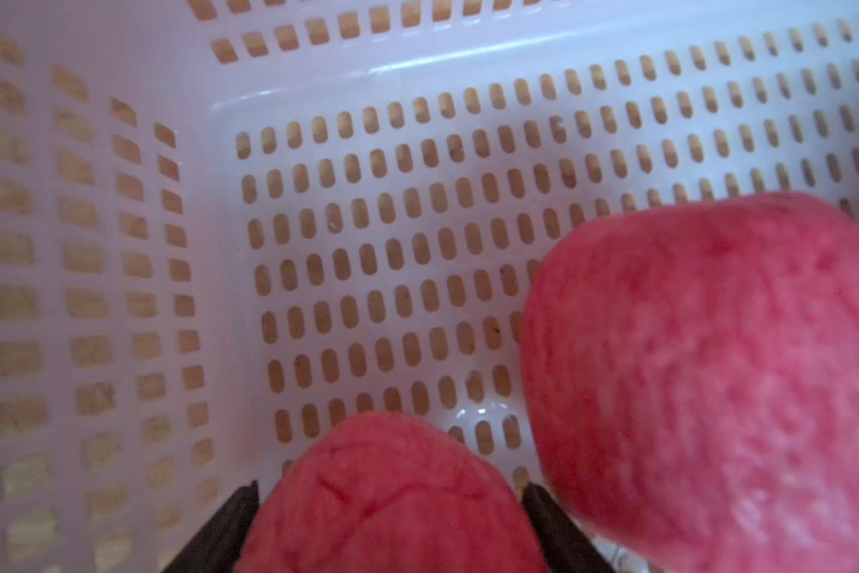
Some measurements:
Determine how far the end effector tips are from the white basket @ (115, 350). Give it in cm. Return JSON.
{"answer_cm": 7.8}

